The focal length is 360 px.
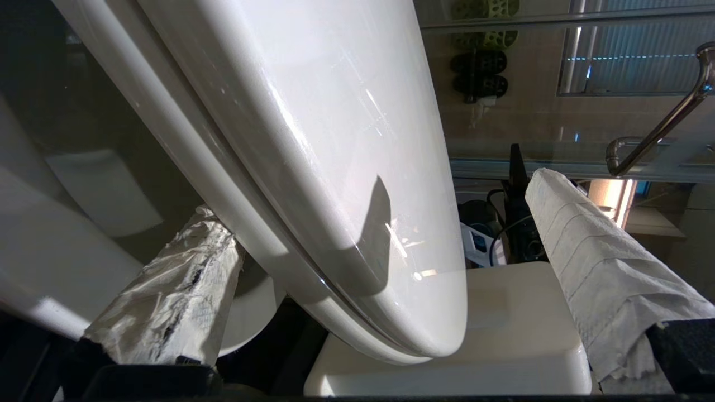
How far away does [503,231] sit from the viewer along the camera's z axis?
605 millimetres

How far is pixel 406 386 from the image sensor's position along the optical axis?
1.113 feet

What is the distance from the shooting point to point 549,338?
31.1 centimetres

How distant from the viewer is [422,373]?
333 mm

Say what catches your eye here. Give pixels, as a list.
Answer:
- lid (335, 168)

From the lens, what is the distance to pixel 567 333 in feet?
1.007

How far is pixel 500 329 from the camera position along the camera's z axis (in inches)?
13.33

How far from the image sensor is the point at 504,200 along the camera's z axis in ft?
2.084

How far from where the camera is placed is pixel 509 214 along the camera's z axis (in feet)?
2.012
